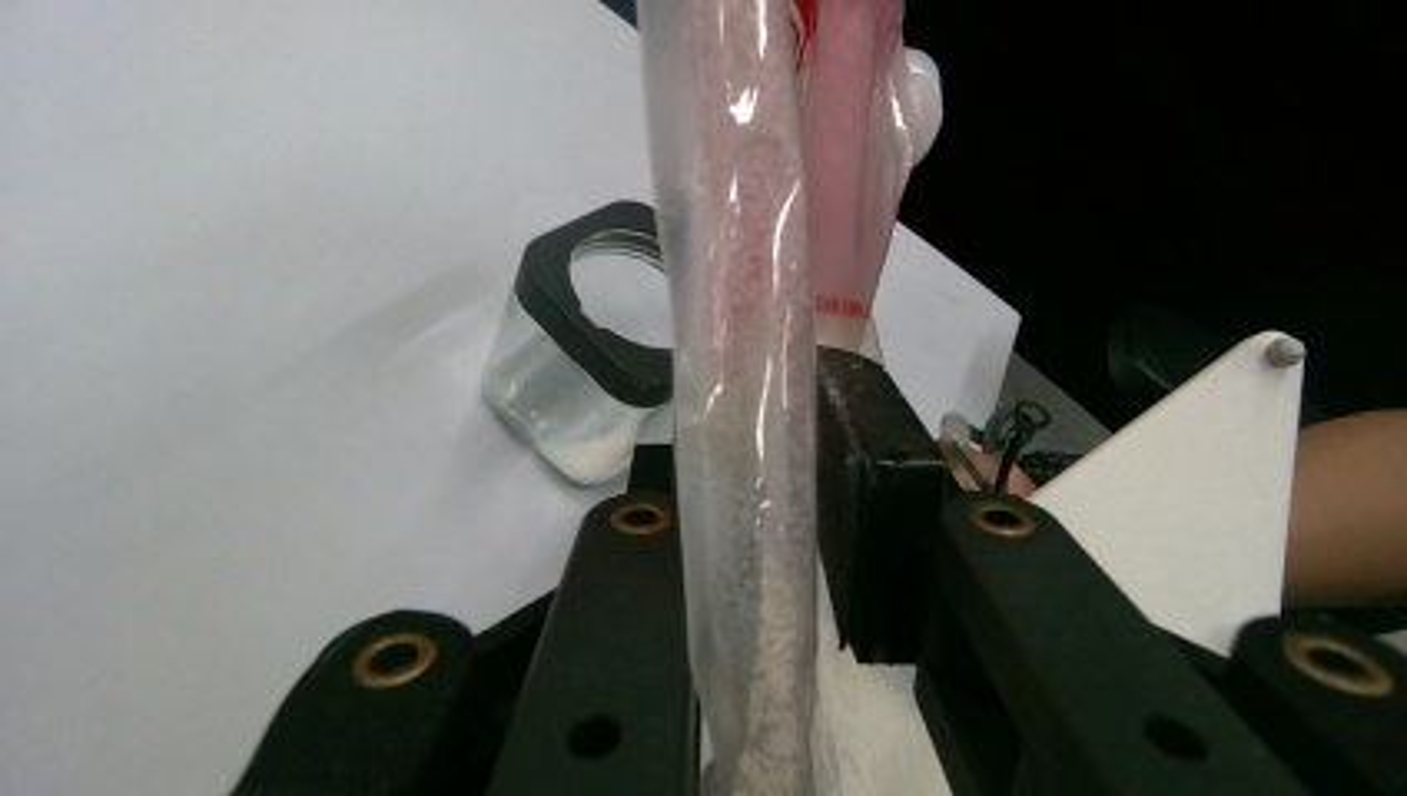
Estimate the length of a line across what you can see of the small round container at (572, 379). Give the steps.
Real size: about 10.5 cm
Edge pixels: (575, 220), (575, 482)
Size in pixels = 482 - 220 = 262 px
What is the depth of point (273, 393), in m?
0.268
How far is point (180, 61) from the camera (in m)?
0.332
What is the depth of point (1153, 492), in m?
0.118
